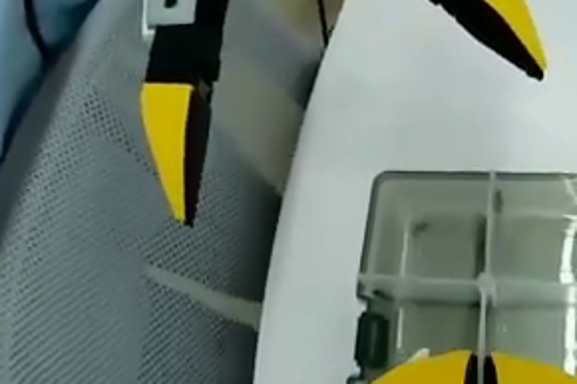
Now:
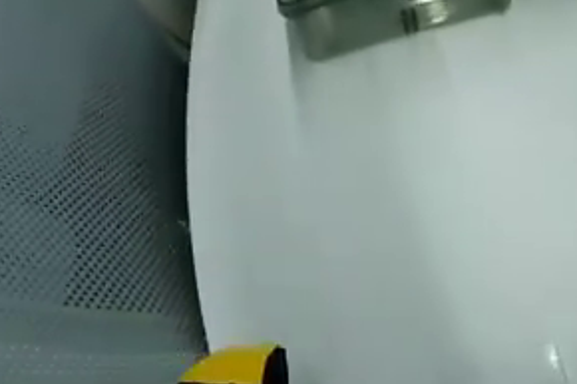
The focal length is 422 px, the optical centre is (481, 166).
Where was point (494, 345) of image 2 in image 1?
out of view
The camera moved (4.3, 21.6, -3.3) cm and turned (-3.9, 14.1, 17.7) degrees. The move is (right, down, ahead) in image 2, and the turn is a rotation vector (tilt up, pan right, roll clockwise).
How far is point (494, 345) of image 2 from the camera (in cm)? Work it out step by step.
Match in image 1: out of view, so can't triangulate
Depth ≈ 15.2 cm
